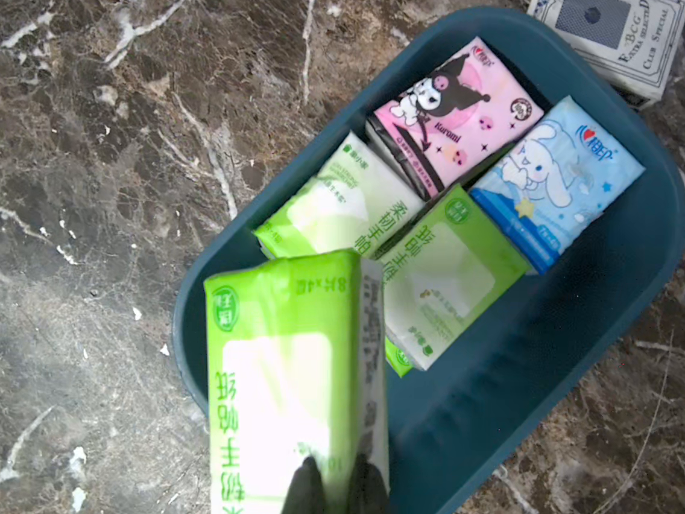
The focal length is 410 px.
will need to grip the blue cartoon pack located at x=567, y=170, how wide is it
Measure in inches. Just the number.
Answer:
2
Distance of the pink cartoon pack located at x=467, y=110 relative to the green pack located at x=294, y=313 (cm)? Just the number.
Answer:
16
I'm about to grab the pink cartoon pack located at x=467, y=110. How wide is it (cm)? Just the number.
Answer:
5
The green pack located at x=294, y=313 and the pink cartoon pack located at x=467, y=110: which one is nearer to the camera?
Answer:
green pack
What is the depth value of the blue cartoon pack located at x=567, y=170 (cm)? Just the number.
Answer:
21
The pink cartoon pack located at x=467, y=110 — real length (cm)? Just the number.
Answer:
7
